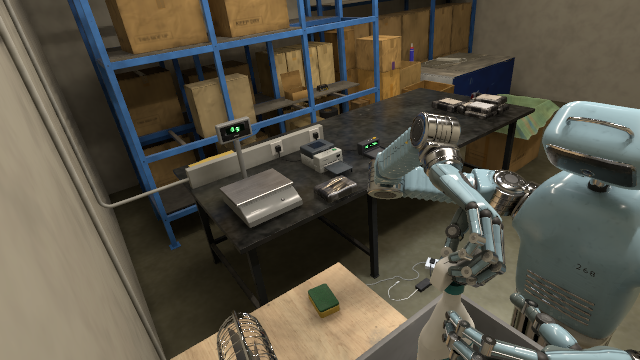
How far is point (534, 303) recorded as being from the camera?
51.1 centimetres

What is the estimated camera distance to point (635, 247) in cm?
68.7

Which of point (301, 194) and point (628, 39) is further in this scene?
point (628, 39)

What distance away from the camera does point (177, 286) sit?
2.51 metres

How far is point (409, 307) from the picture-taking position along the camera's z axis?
2144 mm

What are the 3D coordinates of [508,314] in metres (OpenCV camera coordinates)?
(1.078, 0.769, 2.030)

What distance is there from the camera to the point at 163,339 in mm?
2121

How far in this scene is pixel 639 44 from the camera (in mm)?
4115

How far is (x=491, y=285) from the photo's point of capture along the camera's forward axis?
2228 millimetres

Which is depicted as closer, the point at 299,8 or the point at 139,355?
the point at 139,355

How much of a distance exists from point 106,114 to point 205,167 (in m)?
2.22

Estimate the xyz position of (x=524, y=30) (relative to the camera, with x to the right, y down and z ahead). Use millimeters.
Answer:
(2917, -2132, 5063)

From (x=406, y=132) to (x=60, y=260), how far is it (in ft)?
2.11

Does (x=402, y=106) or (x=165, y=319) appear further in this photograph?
(x=402, y=106)

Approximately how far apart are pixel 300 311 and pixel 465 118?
7.015 feet

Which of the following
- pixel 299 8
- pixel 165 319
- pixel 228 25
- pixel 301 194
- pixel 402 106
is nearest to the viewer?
pixel 301 194

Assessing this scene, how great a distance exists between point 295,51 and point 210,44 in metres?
1.29

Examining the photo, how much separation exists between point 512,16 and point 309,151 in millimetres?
4687

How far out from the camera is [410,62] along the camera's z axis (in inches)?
178.50

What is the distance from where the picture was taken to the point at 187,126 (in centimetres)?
317.0

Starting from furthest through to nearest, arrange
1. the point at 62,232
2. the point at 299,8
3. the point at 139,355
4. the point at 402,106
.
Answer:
1. the point at 402,106
2. the point at 299,8
3. the point at 139,355
4. the point at 62,232

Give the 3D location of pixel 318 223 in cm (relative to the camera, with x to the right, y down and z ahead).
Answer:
(-1.3, 36.8, 300.6)

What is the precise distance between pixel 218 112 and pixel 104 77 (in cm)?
87.4
